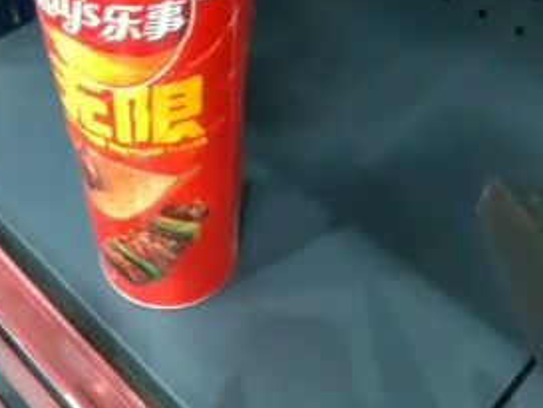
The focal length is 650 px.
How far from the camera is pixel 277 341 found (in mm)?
296

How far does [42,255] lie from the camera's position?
1.024 ft

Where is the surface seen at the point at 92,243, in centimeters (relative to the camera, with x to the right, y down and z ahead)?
(-8.9, 1.9, 31.9)

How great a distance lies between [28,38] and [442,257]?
0.289 meters

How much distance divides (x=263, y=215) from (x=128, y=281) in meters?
0.085

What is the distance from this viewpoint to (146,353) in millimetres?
286

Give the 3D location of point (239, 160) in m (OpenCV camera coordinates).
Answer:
(-0.012, -0.017, 0.245)

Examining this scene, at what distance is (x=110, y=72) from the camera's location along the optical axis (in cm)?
18.0

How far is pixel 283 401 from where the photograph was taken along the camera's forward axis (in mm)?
279

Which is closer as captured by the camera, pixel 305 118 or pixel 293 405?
pixel 293 405

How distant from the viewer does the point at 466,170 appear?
36.7cm

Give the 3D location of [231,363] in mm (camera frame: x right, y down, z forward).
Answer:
(-17, 69, 287)

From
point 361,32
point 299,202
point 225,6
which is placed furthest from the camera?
point 361,32

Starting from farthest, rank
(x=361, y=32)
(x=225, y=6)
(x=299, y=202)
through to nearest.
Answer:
(x=361, y=32) → (x=299, y=202) → (x=225, y=6)

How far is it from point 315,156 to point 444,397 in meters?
0.142

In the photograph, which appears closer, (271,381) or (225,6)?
(225,6)

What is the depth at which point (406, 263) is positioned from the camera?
0.328 meters

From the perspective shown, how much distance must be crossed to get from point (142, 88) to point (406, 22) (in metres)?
0.292

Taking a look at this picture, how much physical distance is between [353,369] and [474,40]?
234mm

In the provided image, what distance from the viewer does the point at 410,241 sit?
336 millimetres

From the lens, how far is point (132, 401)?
0.275m

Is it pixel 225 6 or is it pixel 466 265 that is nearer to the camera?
pixel 225 6

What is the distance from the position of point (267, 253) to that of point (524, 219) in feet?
0.720
